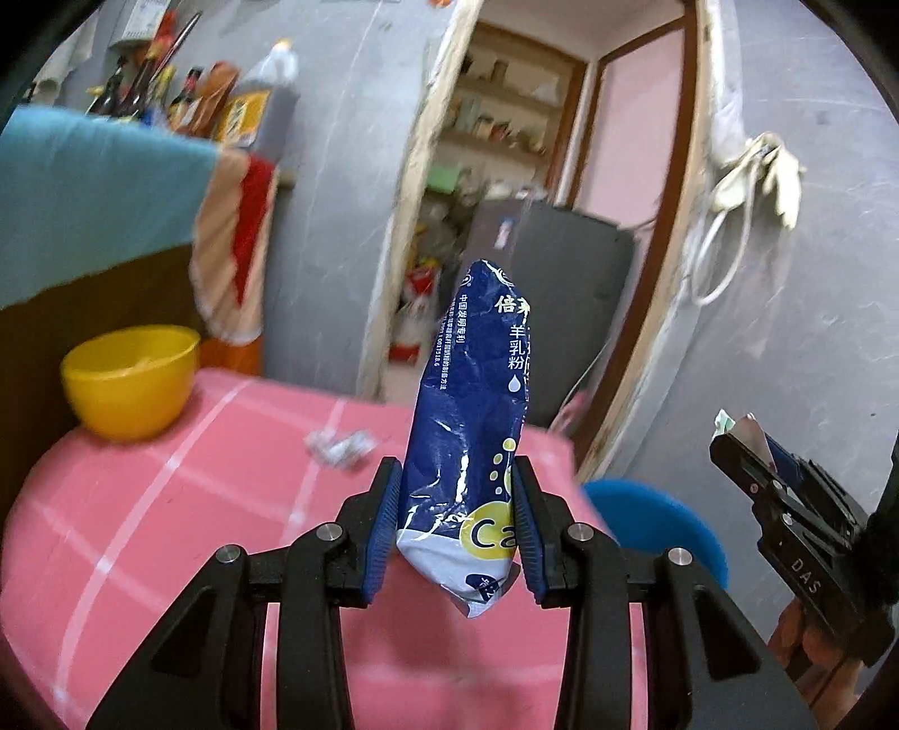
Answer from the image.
- Report the depth value at the long blue packet near 457,528.
- Roughly 10 cm.
- Planning a pinch grasp: is the long blue packet near 457,528 narrower than the 7 cm finger gap? (Y/N)
- Y
